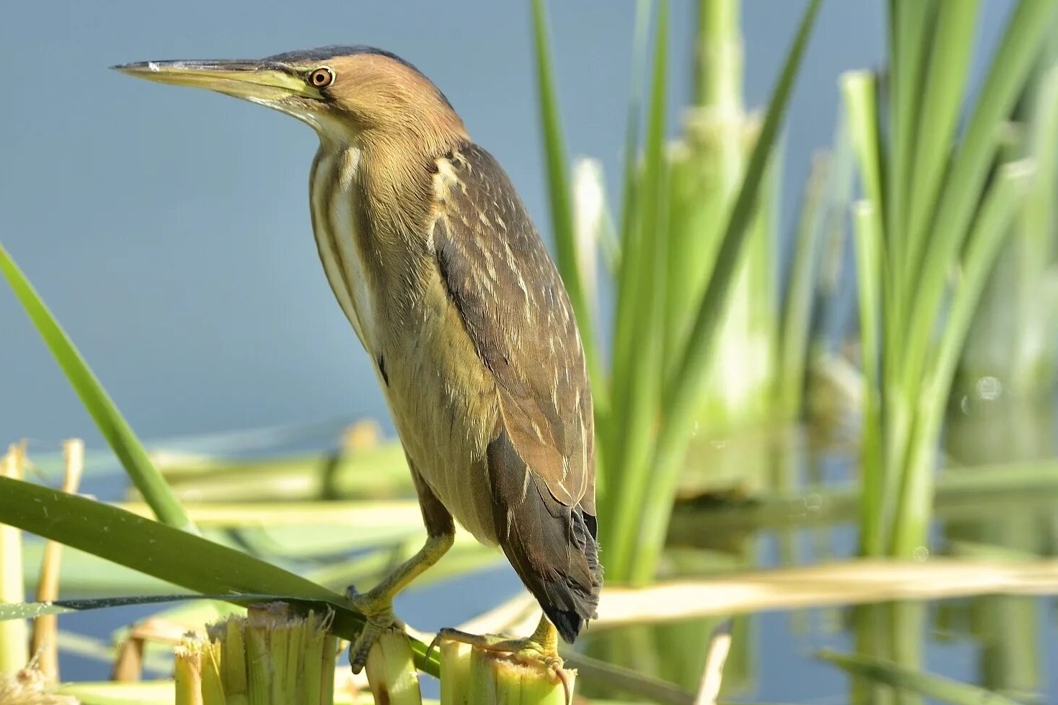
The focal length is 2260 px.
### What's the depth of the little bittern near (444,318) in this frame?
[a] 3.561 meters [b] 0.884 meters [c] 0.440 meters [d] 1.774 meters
b

